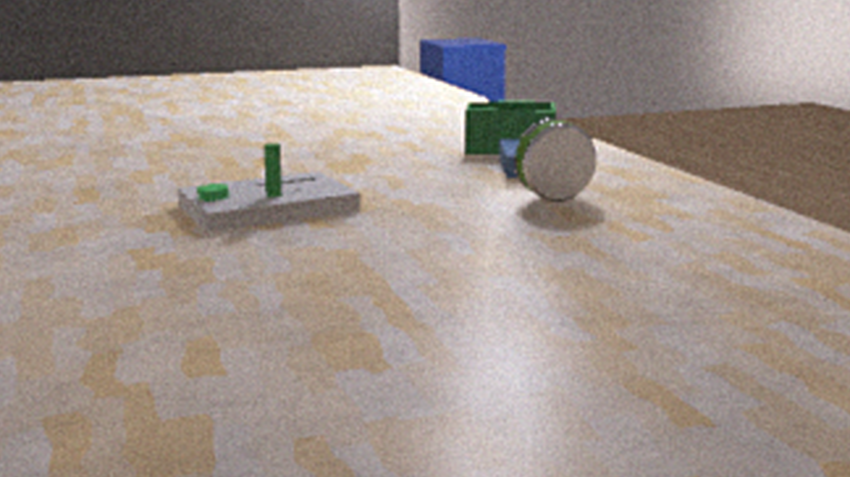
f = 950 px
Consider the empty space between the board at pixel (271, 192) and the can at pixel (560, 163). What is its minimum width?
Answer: around 6.7 inches
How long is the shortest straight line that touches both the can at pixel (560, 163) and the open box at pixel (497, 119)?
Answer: around 7.5 inches
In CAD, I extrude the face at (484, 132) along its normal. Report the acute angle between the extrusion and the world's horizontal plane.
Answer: around 0 degrees
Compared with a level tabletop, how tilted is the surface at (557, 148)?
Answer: around 90 degrees
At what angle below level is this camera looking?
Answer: around 17 degrees
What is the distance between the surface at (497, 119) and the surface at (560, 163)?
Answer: around 9.9 inches
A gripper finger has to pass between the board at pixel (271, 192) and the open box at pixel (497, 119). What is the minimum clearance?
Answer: around 9.7 inches
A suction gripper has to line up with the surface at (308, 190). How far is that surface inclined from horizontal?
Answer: around 2 degrees
